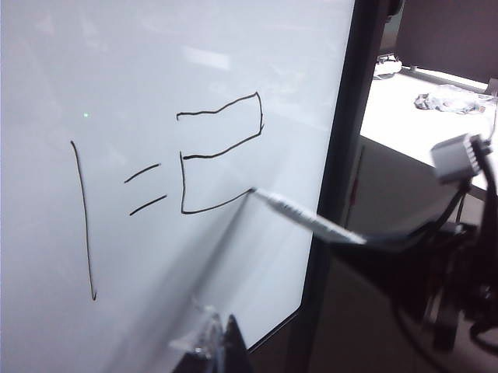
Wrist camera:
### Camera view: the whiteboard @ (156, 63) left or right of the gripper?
left

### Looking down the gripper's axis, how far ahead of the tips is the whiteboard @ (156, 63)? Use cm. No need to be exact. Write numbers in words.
sixteen centimetres

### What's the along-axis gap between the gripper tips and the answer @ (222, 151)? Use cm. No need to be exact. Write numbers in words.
twenty centimetres

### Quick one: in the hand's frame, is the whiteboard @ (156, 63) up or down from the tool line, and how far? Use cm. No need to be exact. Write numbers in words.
four centimetres up

